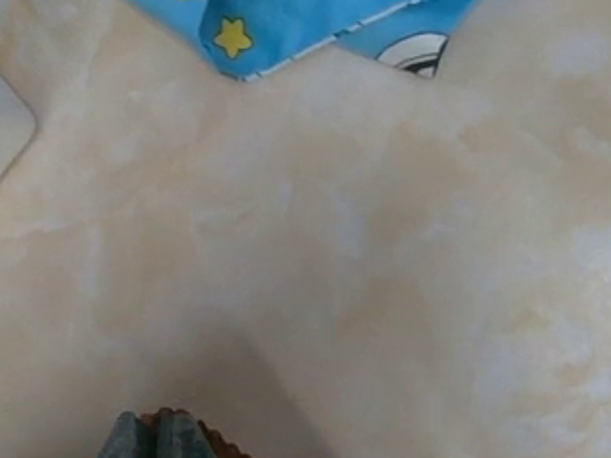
distance from camera to the point at column 352, row 105? Use a full sentence.
=> The point at column 352, row 105 is at a depth of 25.2cm.
Is the point at column 245, row 200 less than 20cm out from the lens?
=> no
The point at column 181, row 363: more than 40cm from the lens or not?
=> no
What's the distance from my viewpoint to the point at column 22, row 373? Use a full sentence.
=> The distance from the camera to the point at column 22, row 373 comes out to 27.0cm.
Estimate how far from the lens the point at column 179, row 243 is. Use a full sentence.
=> In this image, the depth of the point at column 179, row 243 is roughly 26.1cm.
How far back from the lens is the point at column 280, row 226? Use a full sentence.
=> Seen from the camera, the point at column 280, row 226 lies at a depth of 25.4cm.
